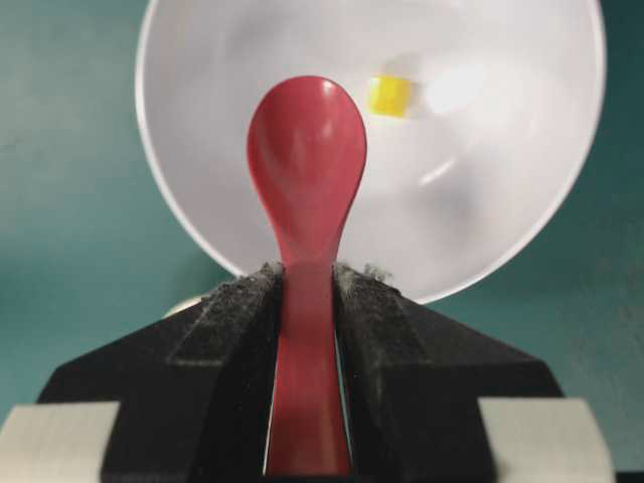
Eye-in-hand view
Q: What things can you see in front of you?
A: A red spoon, a white bowl, a small yellow piece, a green surface and your black gripper fingers
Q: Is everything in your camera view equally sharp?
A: No, the whole picture is somewhat soft, and some edges and background areas look blurry.
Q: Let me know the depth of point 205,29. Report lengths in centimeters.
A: 23.0 centimetres
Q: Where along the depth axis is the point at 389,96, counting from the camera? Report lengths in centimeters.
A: 23.6 centimetres
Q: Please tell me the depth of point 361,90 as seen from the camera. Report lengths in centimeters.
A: 24.9 centimetres
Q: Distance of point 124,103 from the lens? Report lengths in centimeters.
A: 29.6 centimetres
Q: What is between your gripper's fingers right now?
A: A red spoon
